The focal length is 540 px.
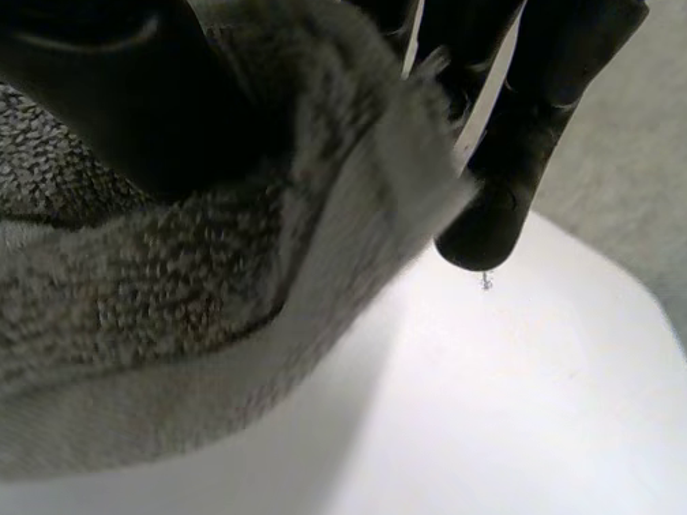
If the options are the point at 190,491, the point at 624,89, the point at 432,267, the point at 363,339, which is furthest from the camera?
the point at 624,89

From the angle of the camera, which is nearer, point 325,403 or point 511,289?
point 325,403

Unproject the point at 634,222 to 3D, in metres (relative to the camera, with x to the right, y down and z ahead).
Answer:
(0.308, -0.037, 0.591)

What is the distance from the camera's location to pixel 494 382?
0.28 m

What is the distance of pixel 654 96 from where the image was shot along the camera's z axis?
537 mm

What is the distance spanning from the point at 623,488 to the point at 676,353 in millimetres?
258

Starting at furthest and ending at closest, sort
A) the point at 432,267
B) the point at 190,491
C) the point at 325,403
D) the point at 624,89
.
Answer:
the point at 624,89, the point at 432,267, the point at 325,403, the point at 190,491

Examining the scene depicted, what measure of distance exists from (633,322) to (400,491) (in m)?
0.37

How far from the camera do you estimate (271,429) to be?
0.607ft

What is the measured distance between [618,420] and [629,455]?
1.06 inches

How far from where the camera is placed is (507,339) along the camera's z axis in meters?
0.33

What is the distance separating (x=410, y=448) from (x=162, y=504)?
10.4 cm

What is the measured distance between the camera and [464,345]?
29.4cm

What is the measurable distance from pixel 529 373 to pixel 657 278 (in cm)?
38.9

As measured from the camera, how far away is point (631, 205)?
0.58 m

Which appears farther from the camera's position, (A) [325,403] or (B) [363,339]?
(B) [363,339]

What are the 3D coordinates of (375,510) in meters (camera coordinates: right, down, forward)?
(0.011, 0.087, 0.183)

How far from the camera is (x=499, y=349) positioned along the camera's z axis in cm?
31.2

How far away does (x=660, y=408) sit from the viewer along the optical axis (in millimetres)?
375

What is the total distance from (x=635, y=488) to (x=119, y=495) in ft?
0.85

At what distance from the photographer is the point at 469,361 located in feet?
0.94

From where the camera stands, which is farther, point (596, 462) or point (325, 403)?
point (596, 462)

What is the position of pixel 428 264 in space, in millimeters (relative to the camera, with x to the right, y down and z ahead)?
(54, 5, 351)
